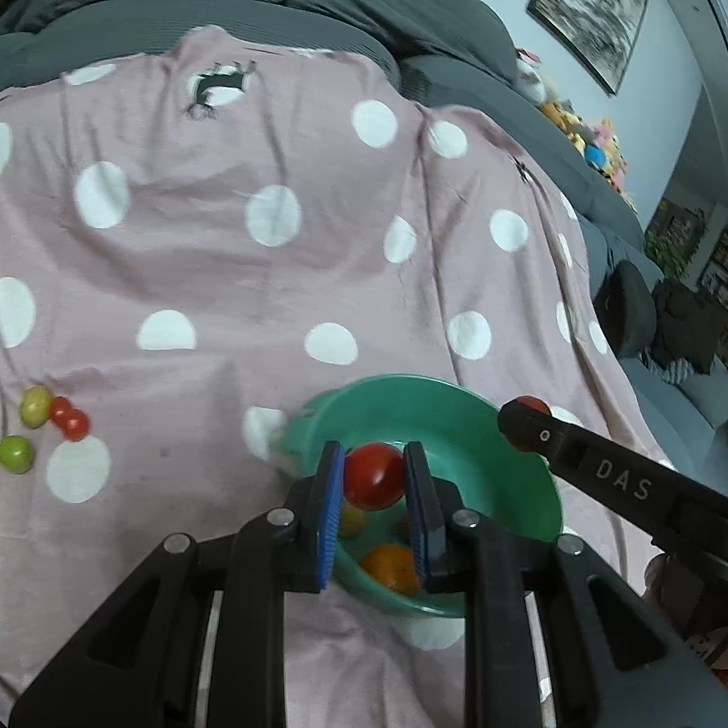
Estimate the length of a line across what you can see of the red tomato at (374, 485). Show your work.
True size ≈ 2.5 cm
Edge pixels: (374, 442), (374, 511)
Size in pixels = 511 - 442 = 69 px
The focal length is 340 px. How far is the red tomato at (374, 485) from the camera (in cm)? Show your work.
Distance = focal length * true size / size in pixels = 340 * 2.5 / 69 = 12.3 cm
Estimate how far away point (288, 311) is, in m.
0.416
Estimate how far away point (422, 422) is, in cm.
32.5
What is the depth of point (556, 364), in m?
0.476
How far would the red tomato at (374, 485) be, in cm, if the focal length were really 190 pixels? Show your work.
Distance = focal length * true size / size in pixels = 190 * 2.5 / 69 = 6.9 cm
